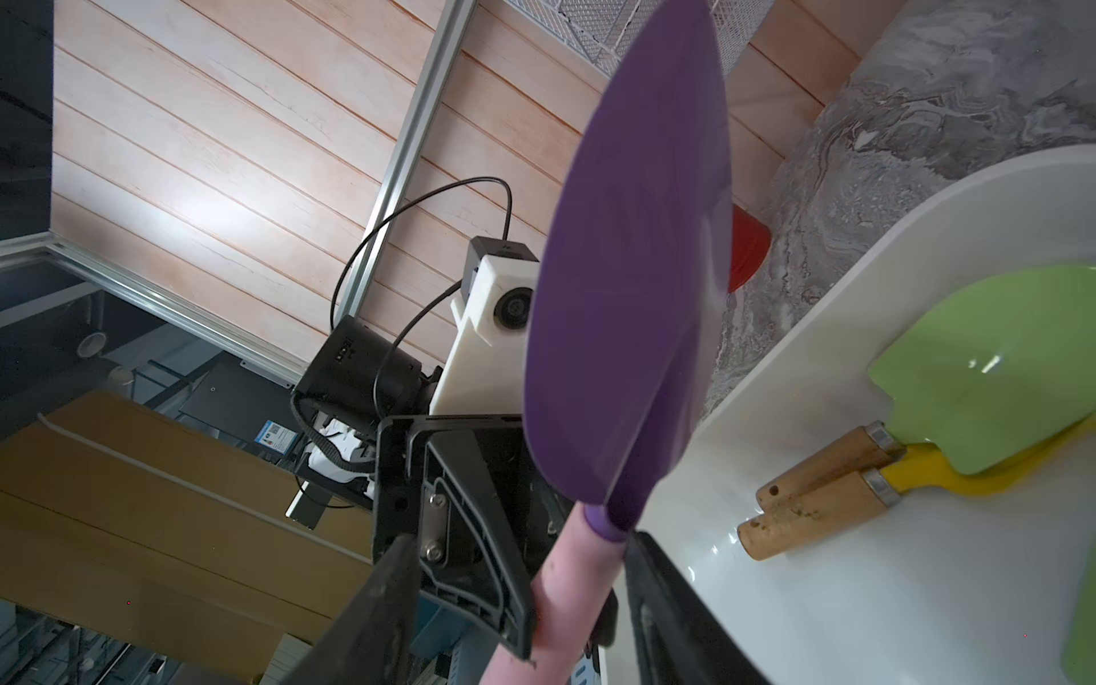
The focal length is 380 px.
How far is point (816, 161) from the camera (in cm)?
40.0
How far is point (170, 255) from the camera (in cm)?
63.2
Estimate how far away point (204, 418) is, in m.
0.752
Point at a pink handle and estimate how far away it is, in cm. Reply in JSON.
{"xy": [572, 583], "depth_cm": 10.0}
